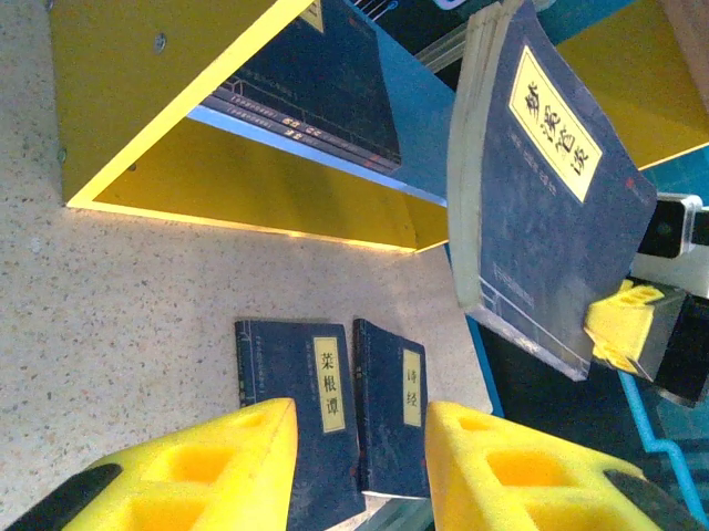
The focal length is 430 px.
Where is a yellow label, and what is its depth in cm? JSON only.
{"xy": [326, 345], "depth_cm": 44.3}
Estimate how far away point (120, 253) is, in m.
0.32
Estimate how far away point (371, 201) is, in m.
0.61
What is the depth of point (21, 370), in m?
0.25
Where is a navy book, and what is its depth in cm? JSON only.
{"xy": [296, 360], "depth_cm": 40.8}
